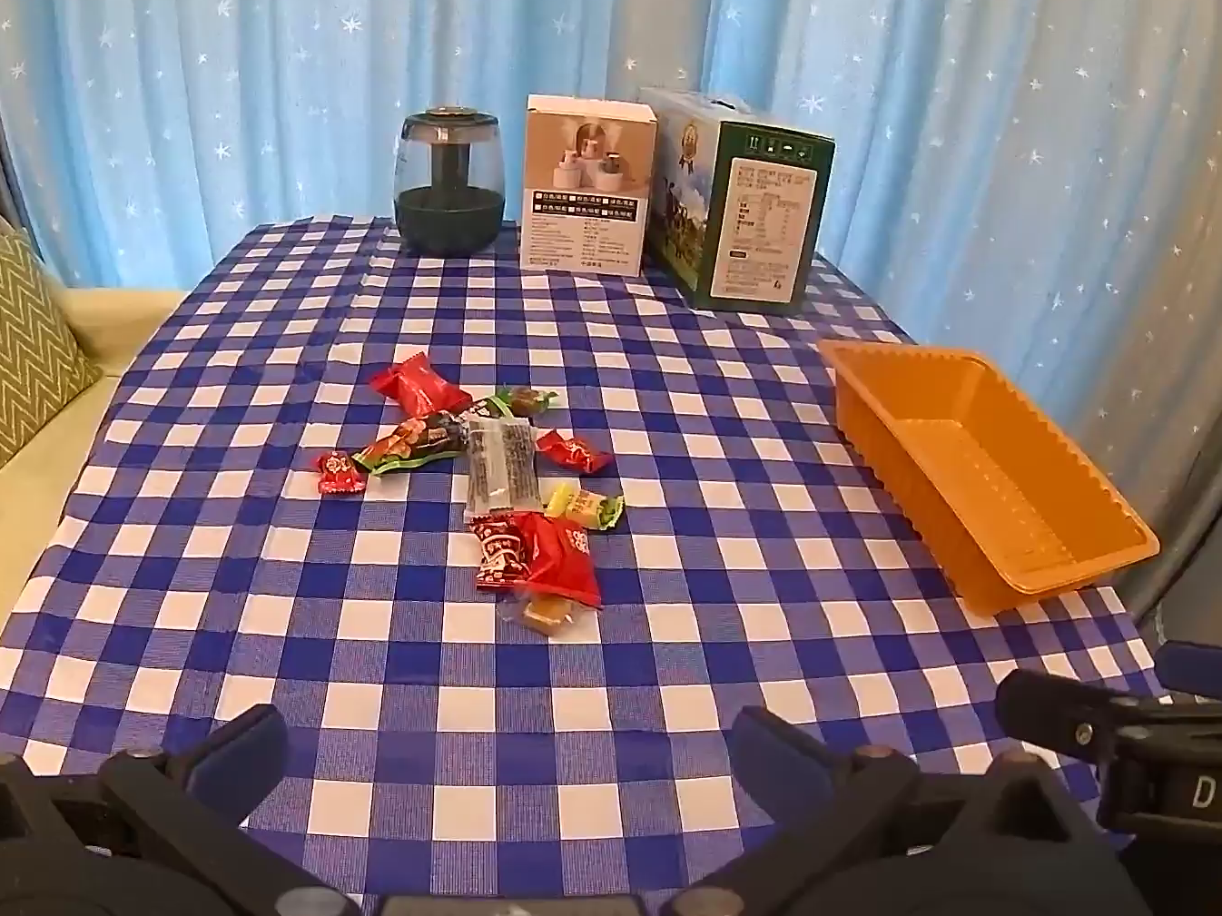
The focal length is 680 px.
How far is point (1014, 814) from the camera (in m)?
0.07
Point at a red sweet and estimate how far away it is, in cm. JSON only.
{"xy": [571, 453], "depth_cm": 44.7}
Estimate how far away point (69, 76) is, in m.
0.85
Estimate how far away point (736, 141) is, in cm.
51.9
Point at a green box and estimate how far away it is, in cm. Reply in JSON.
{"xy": [737, 199], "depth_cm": 56.1}
